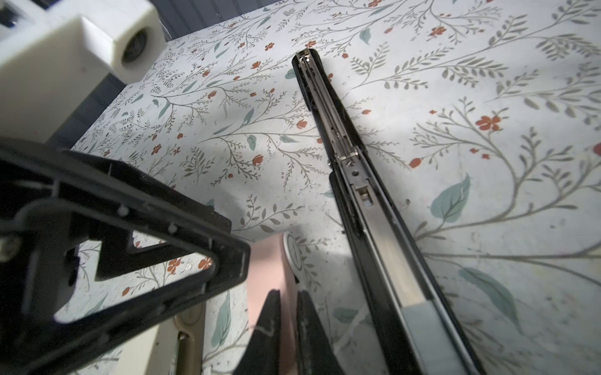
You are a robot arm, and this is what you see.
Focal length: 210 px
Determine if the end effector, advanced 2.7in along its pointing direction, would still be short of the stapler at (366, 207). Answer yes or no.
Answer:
no
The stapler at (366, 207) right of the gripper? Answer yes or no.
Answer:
yes
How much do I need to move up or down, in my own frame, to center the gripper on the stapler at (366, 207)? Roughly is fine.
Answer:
Nudge it 1in up.
